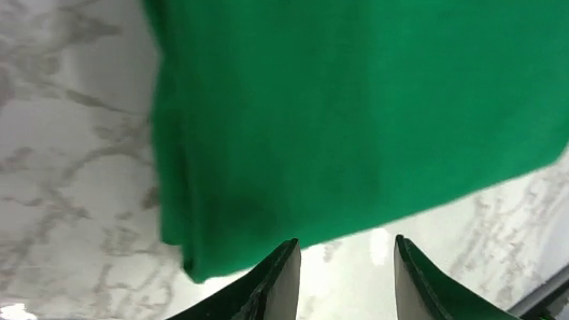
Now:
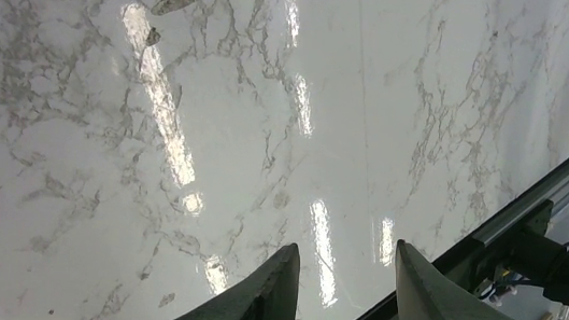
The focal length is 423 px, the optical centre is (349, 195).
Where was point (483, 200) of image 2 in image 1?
[510, 293]
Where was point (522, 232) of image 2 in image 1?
[540, 316]
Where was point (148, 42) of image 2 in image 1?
[144, 207]
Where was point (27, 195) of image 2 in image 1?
out of view
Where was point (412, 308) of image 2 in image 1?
on the gripper
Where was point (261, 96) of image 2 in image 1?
hidden
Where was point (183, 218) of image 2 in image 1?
out of view
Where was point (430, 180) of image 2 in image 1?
hidden
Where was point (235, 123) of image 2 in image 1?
hidden
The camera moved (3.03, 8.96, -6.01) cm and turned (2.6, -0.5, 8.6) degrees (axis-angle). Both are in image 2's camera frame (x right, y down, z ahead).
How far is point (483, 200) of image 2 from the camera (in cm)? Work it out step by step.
In image 1: (510, 293)
Lens distortion: small
Without the rotation = (510, 293) rotated by (-2.6, 0.5, -8.6) degrees = (530, 288)
Disparity in y = 288 - 200 = 88 px
Pixels from centre = 288 - 195 = 93 px
Depth = (focal length · move down - pixels from centre · move ahead) / disparity = (423 · 8.96 - 93 · (-6.01)) / 88 = (3790.08 - (-558.93)) / 88 = 4349.01 / 88 = 49.4 cm
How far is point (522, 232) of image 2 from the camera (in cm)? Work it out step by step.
In image 1: (540, 316)
Lens distortion: small
Without the rotation = (540, 316) rotated by (-2.6, 0.5, -8.6) degrees = (565, 307)
Disparity in y = 307 - 232 = 75 px
Pixels from centre = 307 - 195 = 112 px
Depth = (focal length · move down - pixels from centre · move ahead) / disparity = (423 · 8.96 - 112 · (-6.01)) / 75 = (3790.08 - (-673.12)) / 75 = 4463.2 / 75 = 59.5 cm
